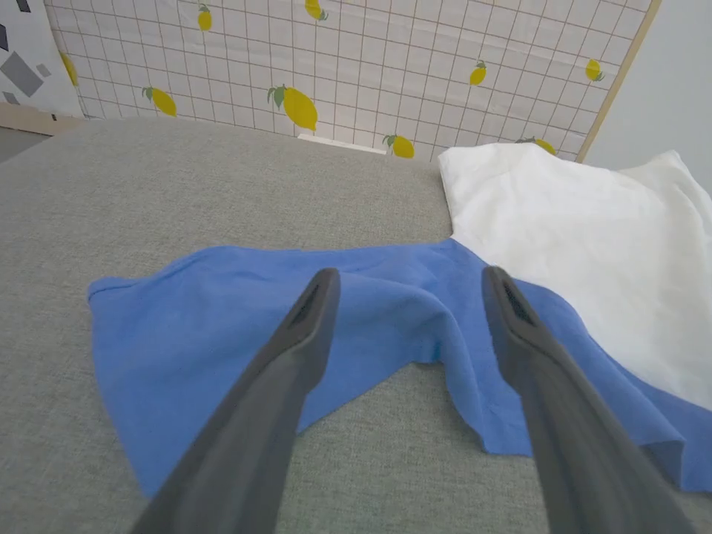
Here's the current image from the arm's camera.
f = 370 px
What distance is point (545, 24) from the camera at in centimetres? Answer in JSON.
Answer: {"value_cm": 66.2}
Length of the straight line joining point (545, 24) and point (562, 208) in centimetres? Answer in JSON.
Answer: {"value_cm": 59.4}
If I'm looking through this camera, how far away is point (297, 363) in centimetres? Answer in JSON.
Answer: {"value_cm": 8.2}
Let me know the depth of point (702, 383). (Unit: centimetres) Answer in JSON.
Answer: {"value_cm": 18.0}
